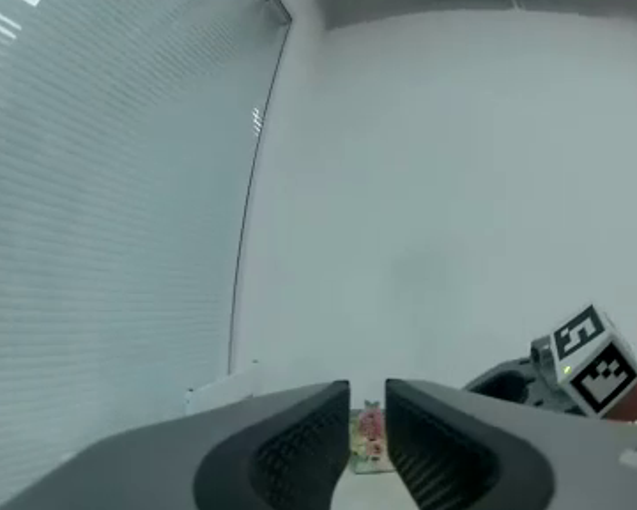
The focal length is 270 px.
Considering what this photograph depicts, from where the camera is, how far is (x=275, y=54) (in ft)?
3.410

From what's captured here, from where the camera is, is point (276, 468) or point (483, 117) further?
point (483, 117)

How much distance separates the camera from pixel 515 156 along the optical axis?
0.842m

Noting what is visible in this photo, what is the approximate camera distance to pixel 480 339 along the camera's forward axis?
0.811 meters

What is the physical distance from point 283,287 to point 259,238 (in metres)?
0.256

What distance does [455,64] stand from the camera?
1.008 metres

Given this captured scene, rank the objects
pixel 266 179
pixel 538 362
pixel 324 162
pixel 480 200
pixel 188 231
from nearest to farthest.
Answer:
1. pixel 538 362
2. pixel 188 231
3. pixel 480 200
4. pixel 266 179
5. pixel 324 162

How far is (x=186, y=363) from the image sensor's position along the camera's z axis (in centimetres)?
76.0

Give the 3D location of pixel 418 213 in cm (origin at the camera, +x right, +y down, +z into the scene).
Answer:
(38.5, -16.5, 97.9)

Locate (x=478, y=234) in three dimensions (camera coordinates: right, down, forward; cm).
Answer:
(58.9, -7.7, 86.9)

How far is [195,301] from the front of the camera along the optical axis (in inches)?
31.62

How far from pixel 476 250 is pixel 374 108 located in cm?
80.4

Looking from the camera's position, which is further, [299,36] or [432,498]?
[299,36]

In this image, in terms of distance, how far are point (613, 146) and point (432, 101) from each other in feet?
2.774

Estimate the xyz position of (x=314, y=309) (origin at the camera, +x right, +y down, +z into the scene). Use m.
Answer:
(-0.021, 0.222, 1.096)

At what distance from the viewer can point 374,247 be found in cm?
103.3

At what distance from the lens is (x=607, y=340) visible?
0.420 ft

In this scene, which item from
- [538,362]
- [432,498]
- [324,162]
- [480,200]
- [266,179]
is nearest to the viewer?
[432,498]

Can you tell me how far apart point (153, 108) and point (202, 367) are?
75.5 centimetres

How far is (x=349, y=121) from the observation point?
118.3 cm

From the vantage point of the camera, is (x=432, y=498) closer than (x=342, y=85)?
Yes

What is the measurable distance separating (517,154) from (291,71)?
1084 mm

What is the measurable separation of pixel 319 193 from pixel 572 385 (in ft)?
3.676
